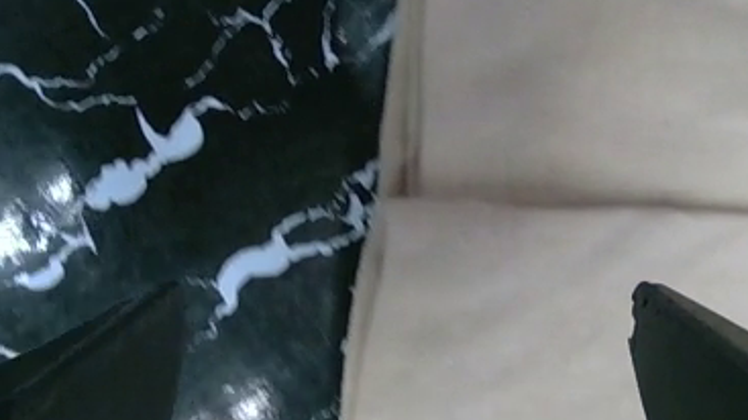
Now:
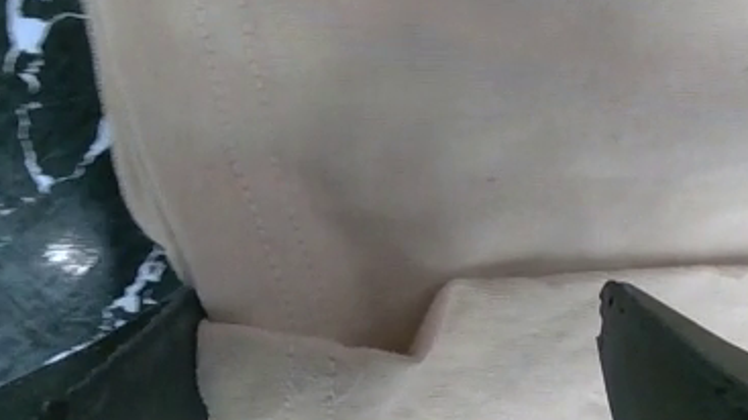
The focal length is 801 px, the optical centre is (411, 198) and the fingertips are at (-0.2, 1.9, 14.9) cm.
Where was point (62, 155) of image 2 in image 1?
[351, 39]
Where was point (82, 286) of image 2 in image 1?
[332, 157]
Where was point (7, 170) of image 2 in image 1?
[305, 44]
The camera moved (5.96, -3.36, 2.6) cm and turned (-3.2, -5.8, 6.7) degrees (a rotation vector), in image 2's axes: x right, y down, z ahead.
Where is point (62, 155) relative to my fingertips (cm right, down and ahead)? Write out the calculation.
Same point in image 1: (351, 39)
Lens distortion: small
With the camera's turn undone = (351, 39) rotated by (3.2, 5.8, -6.7) degrees = (411, -4)
Parallax in x = 411 − 62 = 349 px
Pixels from centre = 411 − 411 = 0 px
Depth = (focal length × move right − pixels from centre × move ahead) / parallax = (801 × 5.96 − 0 × 2.6) / 349 = (4773.96 − 0) / 349 = 4773.96 / 349 = 13.7 cm
Right of the camera = (x − centre x) × depth / focal length = (62 − 411) × 13.7 / 801 = -6.0 cm
Down from the camera = (y − centre y) × depth / focal length = (155 − 198) × 13.7 / 801 = -0.7 cm
From the fingertips = (right, down, depth) − fingertips = (-6.0, -0.7, 13.7) − (-0.2, 1.9, 14.9) = (-5.8, -2.6, -1.2) cm
Is that point where the fingertips would close? no
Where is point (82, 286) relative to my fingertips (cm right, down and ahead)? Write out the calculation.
Same point in image 1: (332, 157)
Lens distortion: small
With the camera's turn undone = (332, 157) rotated by (3.2, 5.8, -6.7) degrees = (406, 117)
Parallax in x = 406 − 82 = 324 px
Pixels from centre = 406 − 411 = -5 px
Depth = (focal length × move right − pixels from centre × move ahead) / parallax = (801 × 5.96 − (-5) × 2.6) / 324 = (4773.96 − (-13)) / 324 = 4786.96 / 324 = 14.8 cm
Right of the camera = (x − centre x) × depth / focal length = (82 − 411) × 14.8 / 801 = -6.1 cm
Down from the camera = (y − centre y) × depth / focal length = (286 − 198) × 14.8 / 801 = 1.6 cm
From the fingertips = (right, down, depth) − fingertips = (-6.1, 1.6, 14.8) − (-0.2, 1.9, 14.9) = (-5.9, -0.3, -0.1) cm
Is that point where the fingertips would close? no
